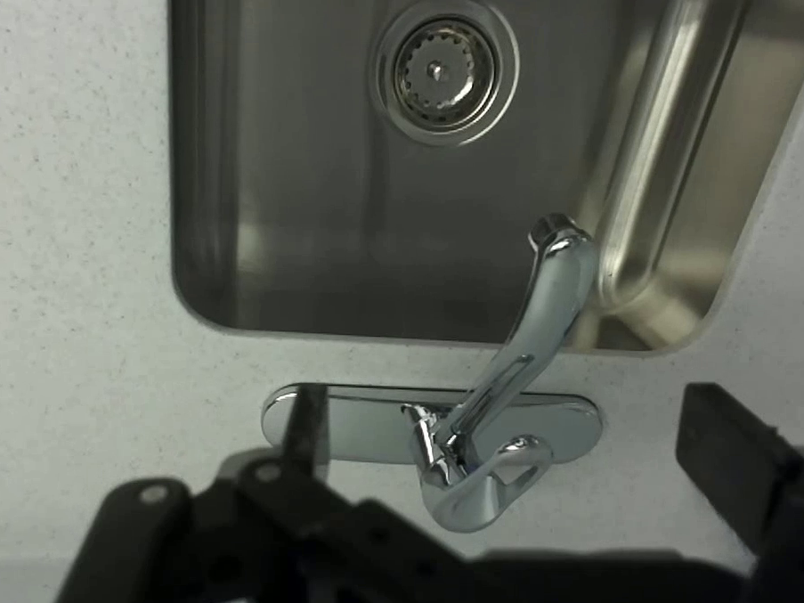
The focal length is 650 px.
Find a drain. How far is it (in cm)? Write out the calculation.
Pixel: (446, 61)
Edges: (373, 72), (517, 72)
Size in the image = 517 - 373 = 144 px
Physical size ≈ 11.8 cm
Depth = focal length * physical size / size in the image = 650 * 11.8 / 144 = 53.3 cm
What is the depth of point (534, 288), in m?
0.283
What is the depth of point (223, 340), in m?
0.435
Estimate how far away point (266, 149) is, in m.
0.533
